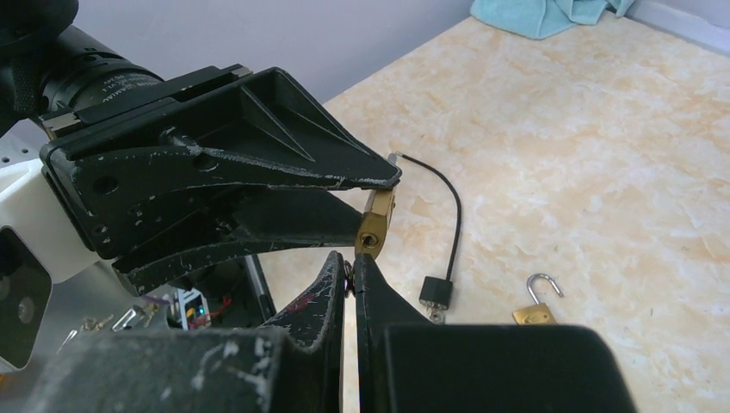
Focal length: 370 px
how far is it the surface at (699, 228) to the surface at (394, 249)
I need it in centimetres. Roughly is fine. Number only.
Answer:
34
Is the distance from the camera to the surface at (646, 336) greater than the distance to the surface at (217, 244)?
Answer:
Yes
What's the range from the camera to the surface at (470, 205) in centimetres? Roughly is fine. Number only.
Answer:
50
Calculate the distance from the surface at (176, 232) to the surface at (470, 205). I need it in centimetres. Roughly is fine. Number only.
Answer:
40
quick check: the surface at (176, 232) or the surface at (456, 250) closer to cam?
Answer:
surface at (176, 232)
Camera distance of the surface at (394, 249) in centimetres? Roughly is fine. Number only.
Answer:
50
